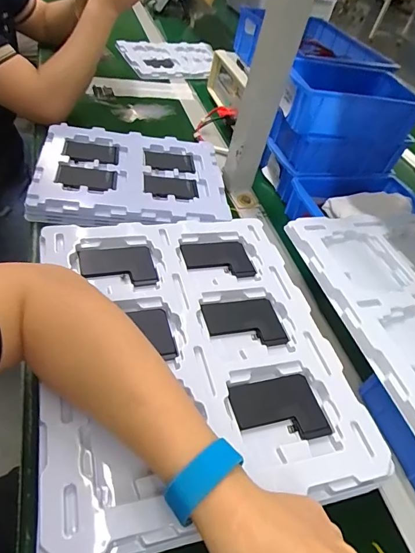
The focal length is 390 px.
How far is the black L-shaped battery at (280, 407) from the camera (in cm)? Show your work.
Edge pixels: (231, 408), (321, 408)
Physical span: about 8.0 cm
Apparent span = 321 - 231 = 90 px
Distance from the camera = focal length * physical span / apparent span = 390 * 8.0 / 90 = 34.7 cm
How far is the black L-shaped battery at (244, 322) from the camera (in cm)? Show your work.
Edge pixels: (207, 328), (279, 321)
Physical span: about 7.7 cm
Apparent span = sqrt((279 - 207)^2 + (328 - 321)^2) = 72 px
Distance from the camera = focal length * physical span / apparent span = 390 * 7.7 / 72 = 41.7 cm
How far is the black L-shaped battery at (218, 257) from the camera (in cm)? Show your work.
Edge pixels: (184, 261), (249, 258)
Physical span: about 7.9 cm
Apparent span = sqrt((249 - 184)^2 + (261 - 258)^2) = 65 px
Distance from the camera = focal length * physical span / apparent span = 390 * 7.9 / 65 = 47.4 cm
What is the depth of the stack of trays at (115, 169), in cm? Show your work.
Edge pixels: (26, 197), (229, 207)
Physical span: about 31.2 cm
Apparent span = sqrt((229 - 26)^2 + (207 - 197)^2) = 203 px
Distance from the camera = focal length * physical span / apparent span = 390 * 31.2 / 203 = 59.9 cm
